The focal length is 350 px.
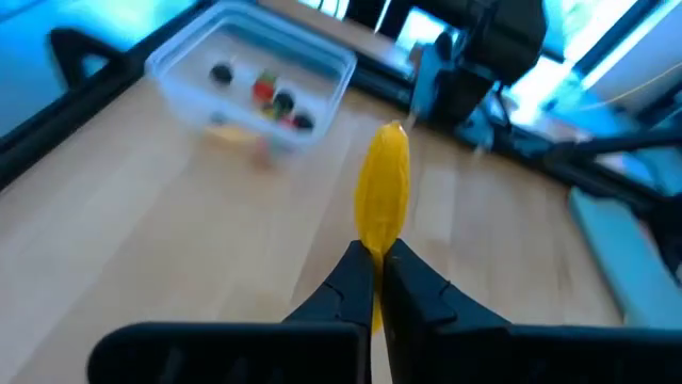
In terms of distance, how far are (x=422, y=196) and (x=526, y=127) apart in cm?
24.2

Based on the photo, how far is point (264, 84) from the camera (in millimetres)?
401

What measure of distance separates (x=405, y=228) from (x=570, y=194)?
28.6 centimetres

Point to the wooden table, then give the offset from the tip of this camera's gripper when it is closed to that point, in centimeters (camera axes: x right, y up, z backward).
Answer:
(160, 235), offset (-16.4, -1.4, -17.7)

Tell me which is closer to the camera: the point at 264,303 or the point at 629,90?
the point at 264,303

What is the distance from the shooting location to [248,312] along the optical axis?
27.4cm

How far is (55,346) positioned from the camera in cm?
22.4

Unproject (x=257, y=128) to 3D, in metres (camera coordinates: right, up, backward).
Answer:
(-0.078, 0.060, -0.309)

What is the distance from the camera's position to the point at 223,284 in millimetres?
280

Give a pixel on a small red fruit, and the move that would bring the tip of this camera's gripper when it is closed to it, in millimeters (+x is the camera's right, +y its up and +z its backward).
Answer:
(262,90), offset (-105, 142, -293)

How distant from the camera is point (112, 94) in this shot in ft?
1.127

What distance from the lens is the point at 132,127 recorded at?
335 millimetres

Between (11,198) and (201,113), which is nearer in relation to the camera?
(11,198)

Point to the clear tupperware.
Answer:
(175,65)

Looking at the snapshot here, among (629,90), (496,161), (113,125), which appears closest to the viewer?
(113,125)

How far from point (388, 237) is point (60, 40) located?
1.342 ft

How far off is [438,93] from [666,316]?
38.3cm

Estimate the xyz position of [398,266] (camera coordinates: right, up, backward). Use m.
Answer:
(0.013, -0.017, -0.083)

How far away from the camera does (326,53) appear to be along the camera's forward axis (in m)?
0.410

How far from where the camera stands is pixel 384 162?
92 mm
